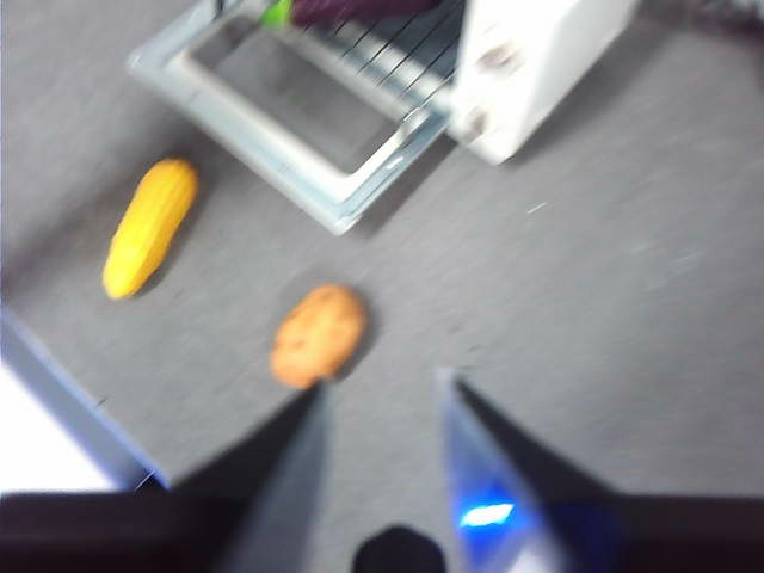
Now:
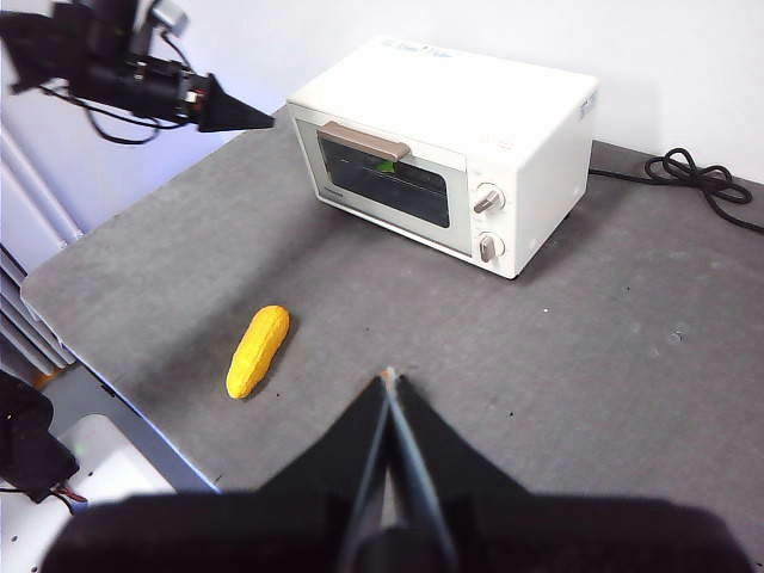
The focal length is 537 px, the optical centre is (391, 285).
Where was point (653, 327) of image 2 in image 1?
[662, 248]
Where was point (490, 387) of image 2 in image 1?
[453, 309]
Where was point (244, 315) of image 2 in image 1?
[131, 166]
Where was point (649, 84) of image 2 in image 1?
out of view
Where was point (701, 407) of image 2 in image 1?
[696, 360]
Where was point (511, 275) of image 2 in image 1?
[503, 157]
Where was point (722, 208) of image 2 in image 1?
out of view
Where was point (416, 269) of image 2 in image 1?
[373, 123]
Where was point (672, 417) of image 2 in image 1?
[661, 369]
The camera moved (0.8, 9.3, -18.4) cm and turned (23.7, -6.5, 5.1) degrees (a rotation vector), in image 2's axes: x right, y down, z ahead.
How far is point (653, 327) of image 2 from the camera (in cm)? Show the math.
Same point in image 1: (662, 248)
Lens distortion: small
Corrected for the turn = (662, 248) rotated by (-23.7, 6.5, -5.1) degrees = (766, 452)
Shift in y = 452 - 327 = 125 px
Pixels from centre = 452 - 285 = 167 px
Depth = (focal length * move down - pixels from centre * move ahead) / shift = (537 * 9.3 - 167 * (-18.4)) / 125 = (4994.1 - (-3072.8)) / 125 = 8066.9 / 125 = 64.5 cm
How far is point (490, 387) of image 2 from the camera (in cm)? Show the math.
Same point in image 1: (453, 309)
Lens distortion: small
Corrected for the turn = (453, 309) rotated by (-23.7, 6.5, -5.1) degrees = (540, 543)
Shift in y = 543 - 387 = 156 px
Pixels from centre = 543 - 285 = 258 px
Depth = (focal length * move down - pixels from centre * move ahead) / shift = (537 * 9.3 - 258 * (-18.4)) / 156 = (4994.1 - (-4747.2)) / 156 = 9741.3 / 156 = 62.4 cm
